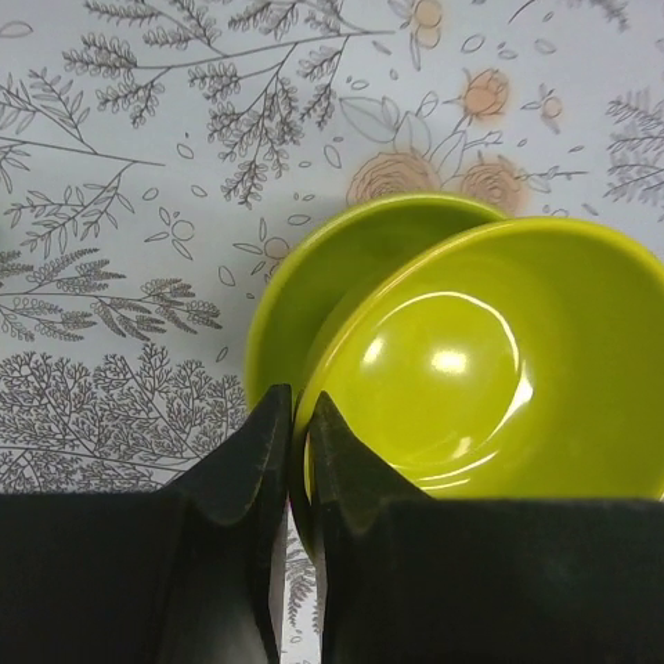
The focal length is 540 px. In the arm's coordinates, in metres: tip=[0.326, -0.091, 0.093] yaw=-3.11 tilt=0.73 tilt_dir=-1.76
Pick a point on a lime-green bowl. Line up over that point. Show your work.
Lime-green bowl: at (523, 363)
Where the gripper would land: (299, 402)
Offset right in the picture ≈ 0.080 m
Offset up in the picture ≈ 0.004 m
Picture right, in the arm's axes = (cos(yaw), sin(yaw)) = (cos(-3.11), sin(-3.11)) = (-1.000, -0.032)
Picture up, in the arm's axes = (-sin(yaw), cos(yaw)) = (0.032, -1.000)
Move = offset right × picture right + offset up × picture up = 0.080 × (-1.000, -0.032) + 0.004 × (0.032, -1.000) = (-0.080, -0.007) m
Target = tip + move = (0.326, -0.091) + (-0.080, -0.007) = (0.246, -0.098) m
Length of the move = √((-0.080)² + (-0.007)²) = 0.080 m
Lined up already (within 0.02 m)? 0.080 ≥ 0.02, so no
